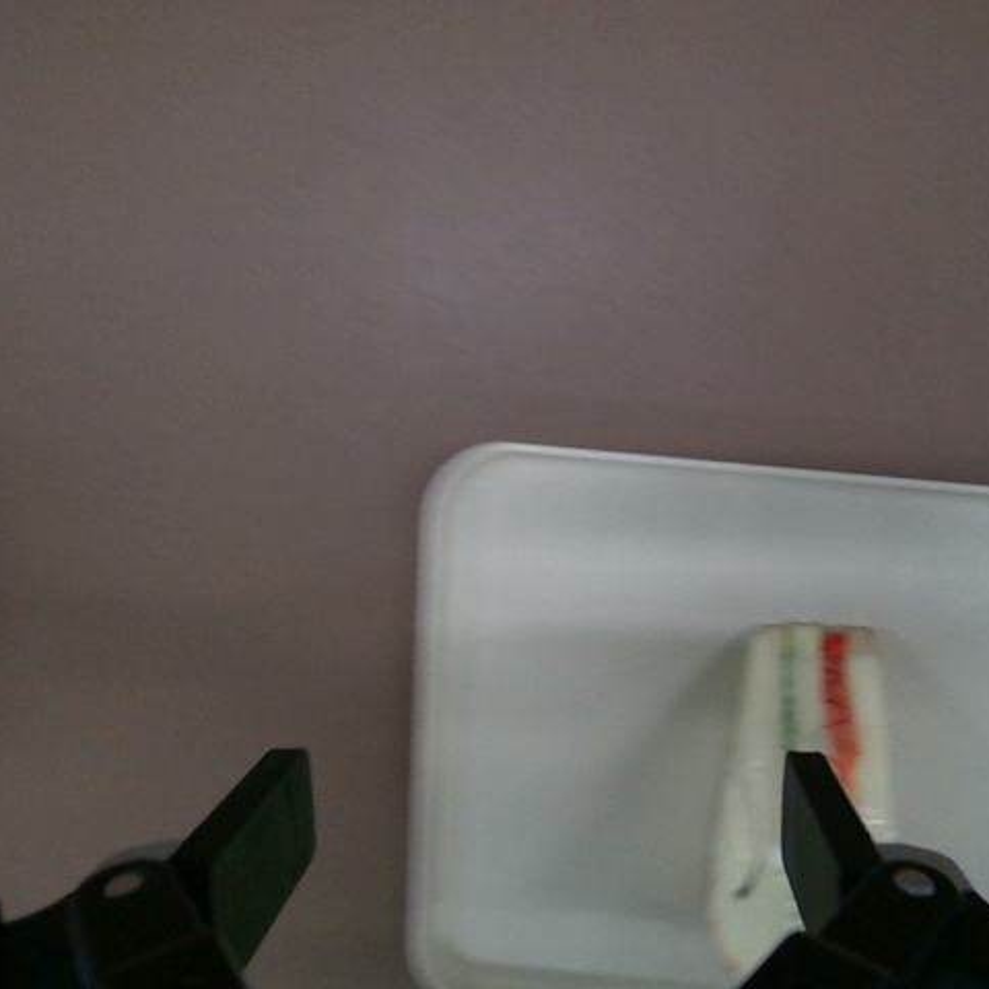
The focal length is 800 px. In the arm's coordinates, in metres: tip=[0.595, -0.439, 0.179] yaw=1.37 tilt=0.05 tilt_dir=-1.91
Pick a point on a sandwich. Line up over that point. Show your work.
Sandwich: at (765, 788)
Spot straight below the gripper: (602, 565)
Error right in the picture ≈ 0.064 m
Error up in the picture ≈ -0.077 m
Picture right, in the arm's axes = (cos(yaw), sin(yaw)) = (cos(1.37), sin(1.37)) = (0.199, 0.980)
Picture up, in the arm's axes = (-sin(yaw), cos(yaw)) = (-0.980, 0.199)
Move = error right × picture right + error up × picture up = 0.064 × (0.199, 0.980) + (-0.077) × (-0.980, 0.199) = (0.088, 0.047) m
New position = tip + move = (0.595, -0.439) + (0.088, 0.047) = (0.683, -0.392) m
Length of the move = √(0.088² + 0.047²) = 0.100 m
Lined up before the move (within 0.02 m)? 0.100 ≥ 0.02, so no
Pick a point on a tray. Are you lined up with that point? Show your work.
Tray: at (569, 621)
Spot straight below the gripper: (602, 565)
Error right in the picture ≈ -0.014 m
Error up in the picture ≈ -0.024 m
Picture right, in the arm's axes = (cos(yaw), sin(yaw)) = (cos(1.37), sin(1.37)) = (0.199, 0.980)
Picture up, in the arm's axes = (-sin(yaw), cos(yaw)) = (-0.980, 0.199)
Move = error right × picture right + error up × picture up = -0.014 × (0.199, 0.980) + (-0.024) × (-0.980, 0.199) = (0.021, -0.018) m
New position = tip + move = (0.595, -0.439) + (0.021, -0.018) = (0.616, -0.457) m
Length of the move = √(0.021² + (-0.018)²) = 0.028 m
Lined up (within 0.02 m)? 0.028 ≥ 0.02, so no
